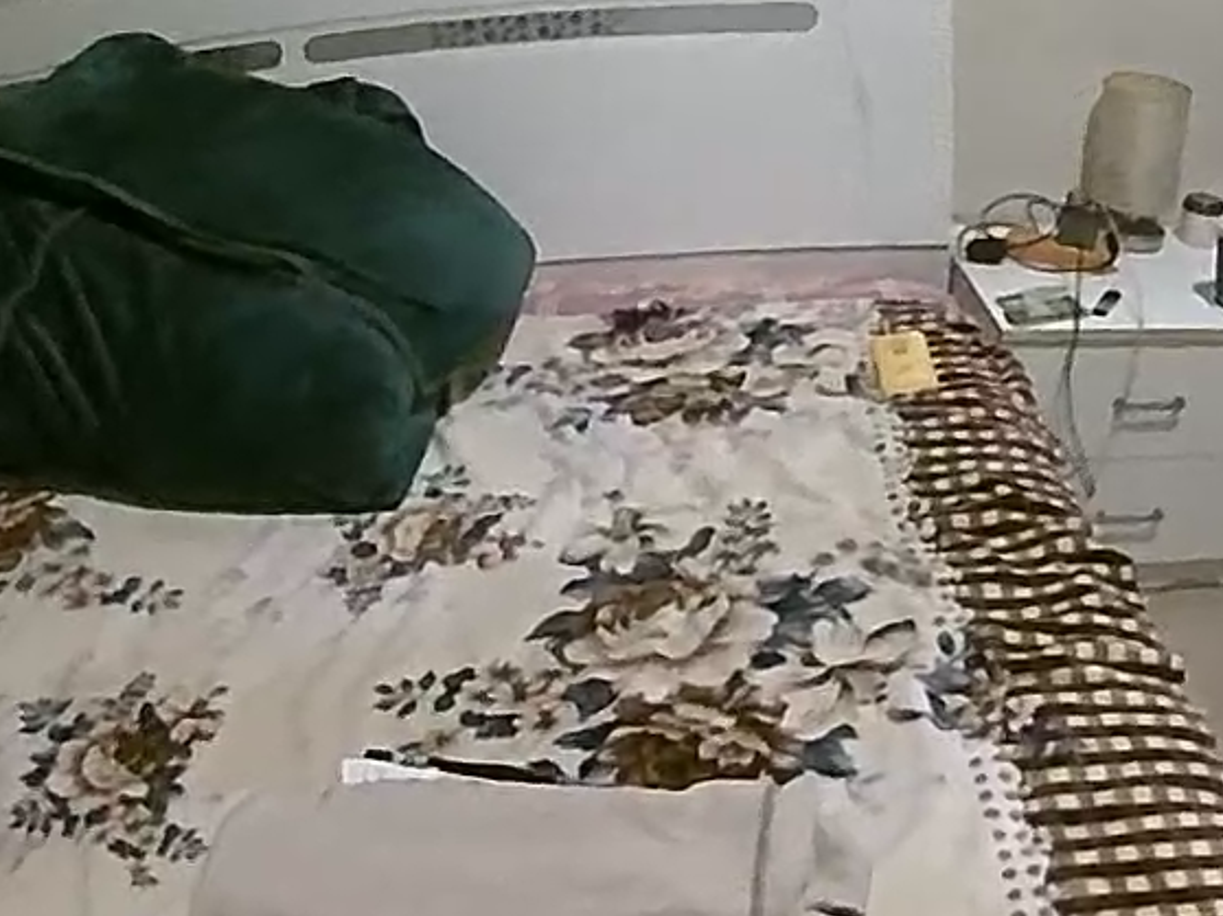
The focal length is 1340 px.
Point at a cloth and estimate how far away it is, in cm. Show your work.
Location: (693, 897)
Edges: (196, 899), (864, 899)
Size in the image = 864 − 196 = 668 px
Physical size ≈ 36.8 cm
Distance from the camera = focal length × physical size ÷ size in the image = 1340 × 36.8 ÷ 668 = 73.8 cm
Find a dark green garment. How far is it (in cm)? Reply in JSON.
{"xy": [169, 283], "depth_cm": 131.4}
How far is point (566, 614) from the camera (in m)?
1.179
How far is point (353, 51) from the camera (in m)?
1.714
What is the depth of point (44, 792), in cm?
96.8
